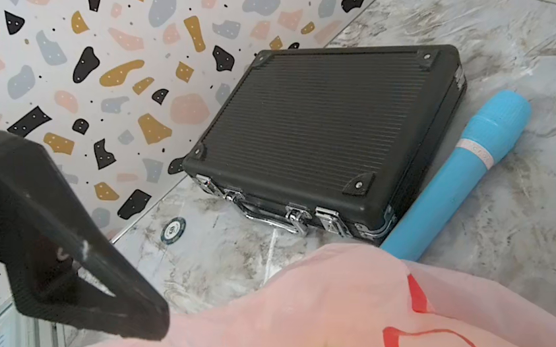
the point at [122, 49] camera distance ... 65 cm
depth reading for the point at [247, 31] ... 72 cm
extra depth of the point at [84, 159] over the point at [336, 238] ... 23 cm
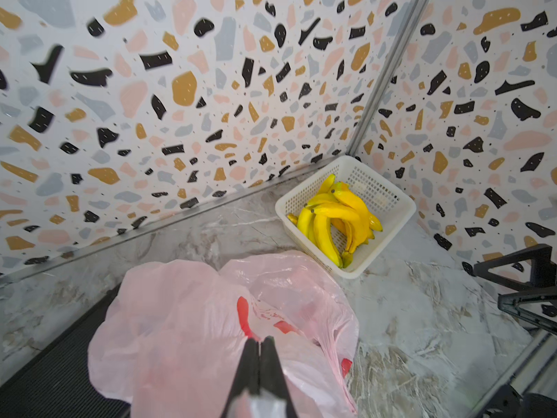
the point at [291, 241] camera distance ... 69 cm
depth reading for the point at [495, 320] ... 65 cm
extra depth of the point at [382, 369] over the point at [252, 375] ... 46 cm
